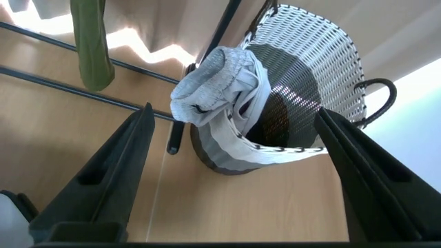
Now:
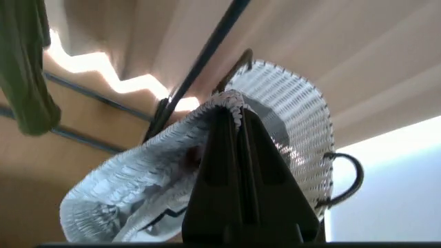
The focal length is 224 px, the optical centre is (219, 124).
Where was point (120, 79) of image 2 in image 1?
[150, 51]
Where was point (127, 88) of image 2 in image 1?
[156, 59]
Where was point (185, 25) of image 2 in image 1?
out of view
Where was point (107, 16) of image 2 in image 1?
out of view
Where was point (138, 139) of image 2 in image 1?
hidden
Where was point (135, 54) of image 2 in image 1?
[160, 24]
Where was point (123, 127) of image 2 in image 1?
[160, 94]
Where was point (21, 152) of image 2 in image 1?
[79, 121]
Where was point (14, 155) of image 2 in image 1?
[74, 123]
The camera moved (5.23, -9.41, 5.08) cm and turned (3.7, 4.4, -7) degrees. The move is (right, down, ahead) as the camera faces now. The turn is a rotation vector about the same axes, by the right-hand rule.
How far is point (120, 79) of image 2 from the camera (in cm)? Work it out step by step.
Same point in image 1: (150, 51)
Lens distortion: small
Without the rotation = (150, 51) rotated by (-3.7, -4.4, 7) degrees = (141, 56)
Shift in y = 56 − 79 = -23 px
Pixels from centre = 56 − 124 = -68 px
Depth = (focal length × move down − pixels from centre × move ahead) / shift = (224 × (-9.41) − (-68) × 5.08) / (-23) = (-2107.84 − (-345.44)) / (-23) = -1762.4 / (-23) = 76.6 cm
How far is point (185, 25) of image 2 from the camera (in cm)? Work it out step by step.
Same point in image 1: out of view, so can't triangulate
Depth ≈ 60.2 cm
